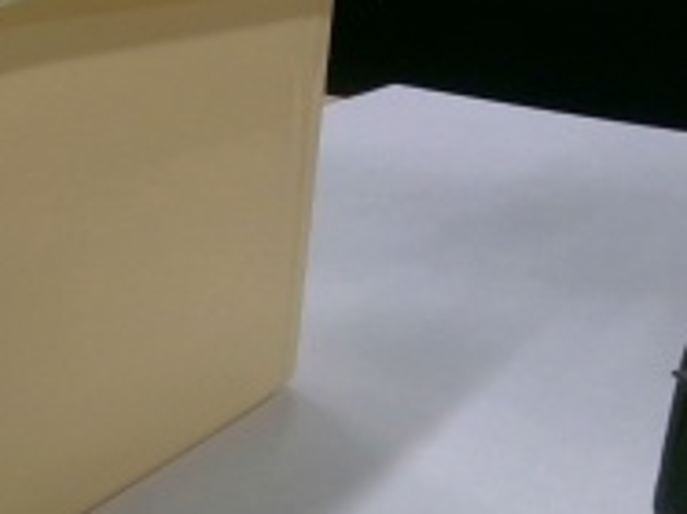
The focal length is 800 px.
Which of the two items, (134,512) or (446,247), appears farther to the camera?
(446,247)

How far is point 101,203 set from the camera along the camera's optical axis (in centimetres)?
19.4

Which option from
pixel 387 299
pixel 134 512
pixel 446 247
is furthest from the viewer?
pixel 446 247

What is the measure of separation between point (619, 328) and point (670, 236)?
0.128 meters

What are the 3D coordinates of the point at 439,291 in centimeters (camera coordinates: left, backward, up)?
(-4.3, -38.7, -1.7)

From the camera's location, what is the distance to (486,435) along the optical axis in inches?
11.33

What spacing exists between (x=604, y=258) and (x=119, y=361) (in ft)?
0.972

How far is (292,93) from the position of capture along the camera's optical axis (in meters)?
0.242

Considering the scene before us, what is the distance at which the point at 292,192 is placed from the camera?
0.259m

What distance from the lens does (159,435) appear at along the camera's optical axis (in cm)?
24.4

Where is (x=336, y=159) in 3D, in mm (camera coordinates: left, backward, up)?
(7, -551, 65)

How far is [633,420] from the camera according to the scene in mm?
306

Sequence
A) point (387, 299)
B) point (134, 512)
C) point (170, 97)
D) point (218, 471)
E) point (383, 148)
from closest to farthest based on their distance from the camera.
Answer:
1. point (170, 97)
2. point (134, 512)
3. point (218, 471)
4. point (387, 299)
5. point (383, 148)

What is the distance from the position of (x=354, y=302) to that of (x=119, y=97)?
199 mm

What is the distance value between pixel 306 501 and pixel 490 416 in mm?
84

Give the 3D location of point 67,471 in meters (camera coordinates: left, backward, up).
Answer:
(0.078, -0.214, -0.061)

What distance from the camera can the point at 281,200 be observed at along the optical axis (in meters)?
0.256

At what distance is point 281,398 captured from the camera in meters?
0.295

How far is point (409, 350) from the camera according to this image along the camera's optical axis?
336mm

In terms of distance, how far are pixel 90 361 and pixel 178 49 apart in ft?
0.278

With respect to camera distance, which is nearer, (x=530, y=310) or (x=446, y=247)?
(x=530, y=310)

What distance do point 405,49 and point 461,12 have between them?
10.2 centimetres

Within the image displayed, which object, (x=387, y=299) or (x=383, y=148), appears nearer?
(x=387, y=299)
